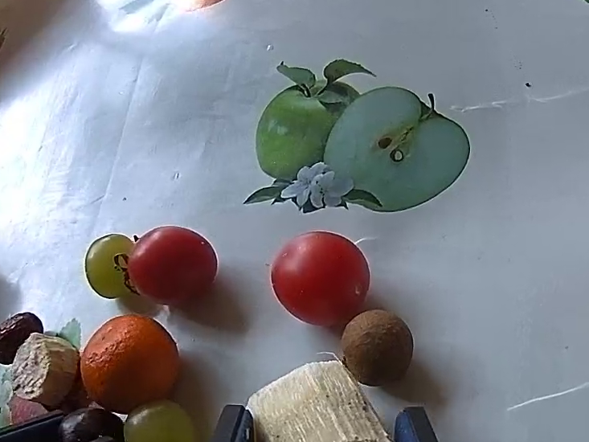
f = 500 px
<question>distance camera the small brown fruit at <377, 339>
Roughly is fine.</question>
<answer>About 0.14 meters</answer>
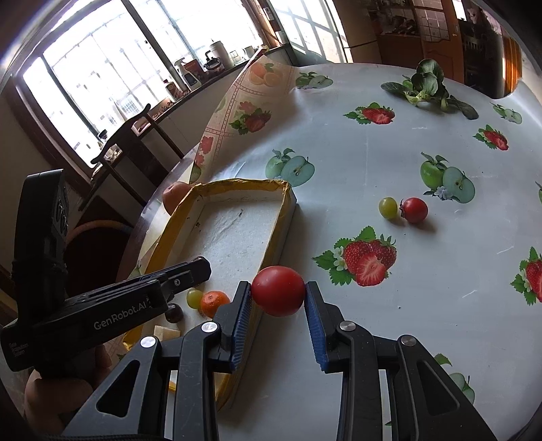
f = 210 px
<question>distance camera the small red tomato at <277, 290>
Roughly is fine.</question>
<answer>About 0.11 meters</answer>
